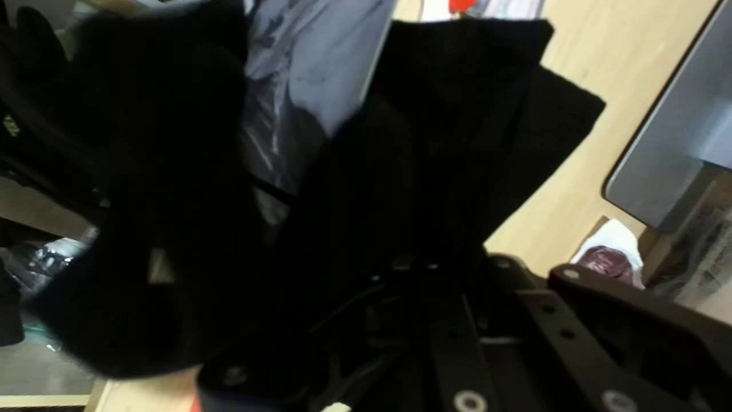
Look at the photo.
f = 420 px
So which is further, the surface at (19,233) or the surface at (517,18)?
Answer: The surface at (19,233)
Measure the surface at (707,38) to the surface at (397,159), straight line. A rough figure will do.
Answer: Approx. 0.40m
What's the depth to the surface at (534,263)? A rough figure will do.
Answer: Approx. 0.40m
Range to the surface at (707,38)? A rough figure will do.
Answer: Approx. 0.38m
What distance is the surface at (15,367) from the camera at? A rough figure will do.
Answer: Approx. 0.36m
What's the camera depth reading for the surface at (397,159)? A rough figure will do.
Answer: Approx. 0.14m
